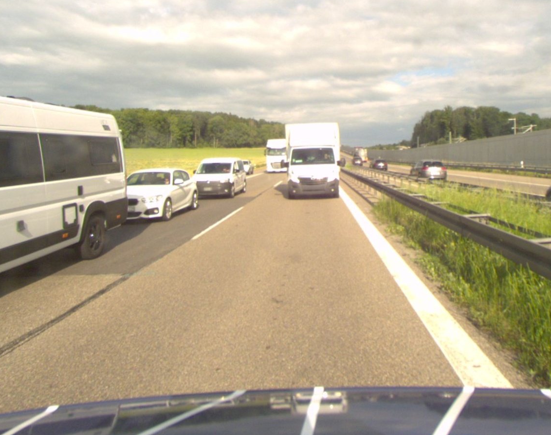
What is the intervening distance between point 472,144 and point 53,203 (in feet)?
222

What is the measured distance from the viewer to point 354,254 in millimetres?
7627

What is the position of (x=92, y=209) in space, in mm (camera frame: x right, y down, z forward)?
(-2906, -167, 7562)

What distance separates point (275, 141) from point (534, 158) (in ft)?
97.1

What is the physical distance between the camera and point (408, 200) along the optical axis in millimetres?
9972

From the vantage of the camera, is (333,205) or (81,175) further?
(333,205)

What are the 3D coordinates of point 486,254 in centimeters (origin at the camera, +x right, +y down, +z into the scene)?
(249, 43, 502)

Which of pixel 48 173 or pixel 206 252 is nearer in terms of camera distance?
pixel 48 173

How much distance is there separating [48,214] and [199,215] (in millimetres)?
7809

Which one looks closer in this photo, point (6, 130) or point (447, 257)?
point (6, 130)

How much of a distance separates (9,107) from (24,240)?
72.7 inches

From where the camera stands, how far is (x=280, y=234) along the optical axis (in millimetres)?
10084

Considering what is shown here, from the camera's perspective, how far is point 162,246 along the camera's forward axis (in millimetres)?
9450

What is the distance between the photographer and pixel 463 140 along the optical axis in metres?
67.2

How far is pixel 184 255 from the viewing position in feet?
27.7

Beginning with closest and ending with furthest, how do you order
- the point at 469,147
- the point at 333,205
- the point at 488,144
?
the point at 333,205, the point at 488,144, the point at 469,147

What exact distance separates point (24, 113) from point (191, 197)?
8.36 meters

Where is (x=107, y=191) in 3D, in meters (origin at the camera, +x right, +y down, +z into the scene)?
(-2.87, -0.49, 8.09)

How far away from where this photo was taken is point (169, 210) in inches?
490

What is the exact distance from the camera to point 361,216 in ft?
40.6

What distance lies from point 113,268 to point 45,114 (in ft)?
9.19

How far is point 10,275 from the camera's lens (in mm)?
5804

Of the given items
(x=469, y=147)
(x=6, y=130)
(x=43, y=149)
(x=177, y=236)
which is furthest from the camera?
(x=469, y=147)
